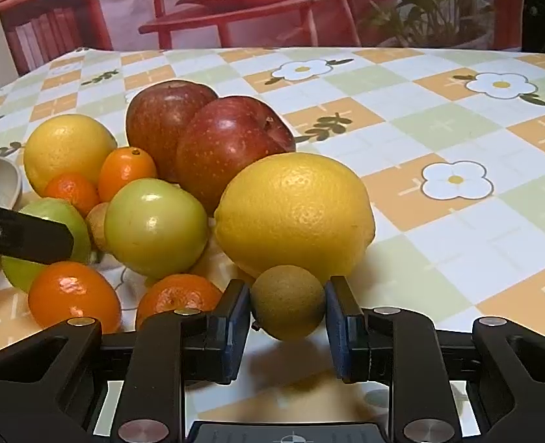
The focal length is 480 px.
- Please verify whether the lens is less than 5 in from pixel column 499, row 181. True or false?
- False.
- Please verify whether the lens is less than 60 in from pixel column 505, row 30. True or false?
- True.
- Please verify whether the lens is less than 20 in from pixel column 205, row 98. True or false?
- True.
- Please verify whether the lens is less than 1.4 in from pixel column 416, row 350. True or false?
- False.
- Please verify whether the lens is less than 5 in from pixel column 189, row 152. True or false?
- False.
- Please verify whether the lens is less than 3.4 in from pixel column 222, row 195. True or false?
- False.
